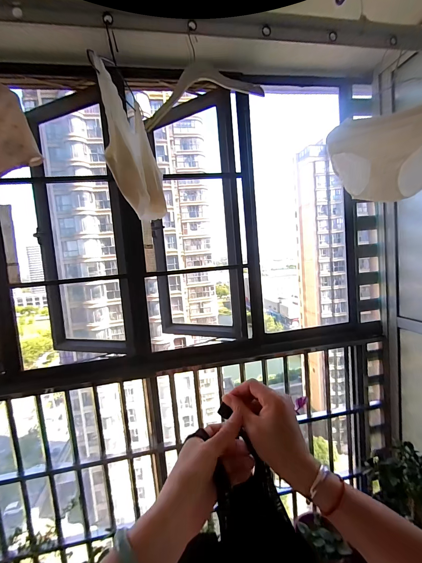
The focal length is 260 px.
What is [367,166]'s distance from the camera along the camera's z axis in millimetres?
756

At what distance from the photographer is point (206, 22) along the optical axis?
2.025 feet

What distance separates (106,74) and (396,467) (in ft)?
5.34

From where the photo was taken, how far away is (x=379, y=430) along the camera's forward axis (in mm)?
1313

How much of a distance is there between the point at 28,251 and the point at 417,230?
1662 mm

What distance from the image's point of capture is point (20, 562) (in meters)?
1.05

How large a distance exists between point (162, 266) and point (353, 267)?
93.7 centimetres

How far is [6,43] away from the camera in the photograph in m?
0.64

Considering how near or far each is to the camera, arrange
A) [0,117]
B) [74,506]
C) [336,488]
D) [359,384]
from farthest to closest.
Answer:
[359,384] > [74,506] > [0,117] > [336,488]

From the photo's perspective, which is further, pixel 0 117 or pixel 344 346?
pixel 344 346

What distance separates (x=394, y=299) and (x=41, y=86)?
172.9cm

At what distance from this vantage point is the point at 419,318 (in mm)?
1107

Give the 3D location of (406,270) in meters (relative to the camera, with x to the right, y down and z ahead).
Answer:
(0.849, -0.048, 1.132)

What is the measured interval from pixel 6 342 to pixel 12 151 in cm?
76.5

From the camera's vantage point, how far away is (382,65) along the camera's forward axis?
1.10m

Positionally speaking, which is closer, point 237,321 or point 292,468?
point 292,468

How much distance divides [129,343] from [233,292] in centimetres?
52.2

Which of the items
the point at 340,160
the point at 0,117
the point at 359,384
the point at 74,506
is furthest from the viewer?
the point at 359,384

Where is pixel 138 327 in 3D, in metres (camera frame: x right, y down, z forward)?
(-0.305, 0.194, 1.101)

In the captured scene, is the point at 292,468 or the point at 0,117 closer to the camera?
the point at 292,468

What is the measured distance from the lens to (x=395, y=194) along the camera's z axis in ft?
2.39

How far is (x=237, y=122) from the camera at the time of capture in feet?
3.75

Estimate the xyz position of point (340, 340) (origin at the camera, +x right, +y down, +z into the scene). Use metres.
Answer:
(0.627, 0.285, 1.268)
